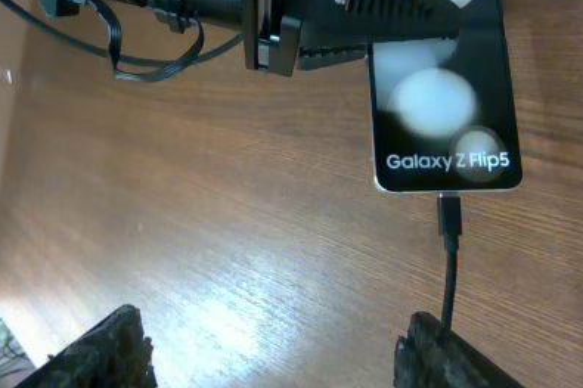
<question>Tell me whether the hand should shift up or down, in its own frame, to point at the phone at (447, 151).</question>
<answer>down</answer>
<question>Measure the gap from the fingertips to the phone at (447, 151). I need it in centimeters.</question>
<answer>16.0</answer>
